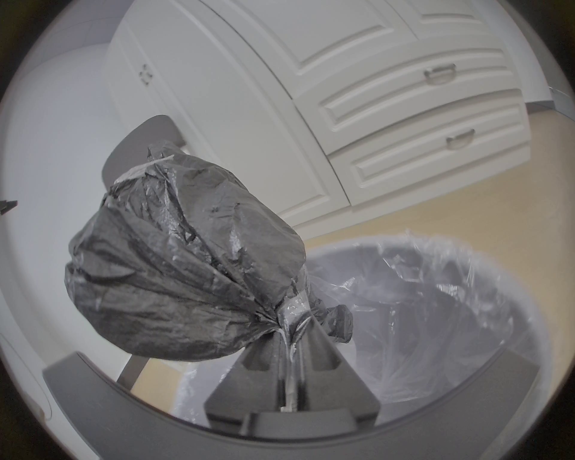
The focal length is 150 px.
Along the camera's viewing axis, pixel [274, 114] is 38.6 centimetres out.
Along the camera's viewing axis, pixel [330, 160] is 42.3 centimetres out.
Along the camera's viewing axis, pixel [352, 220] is 53.1 centimetres out.
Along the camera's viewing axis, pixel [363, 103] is 29.5 centimetres out.
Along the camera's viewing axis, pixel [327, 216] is 55.3 centimetres out.
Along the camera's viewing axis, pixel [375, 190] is 43.2 centimetres out.
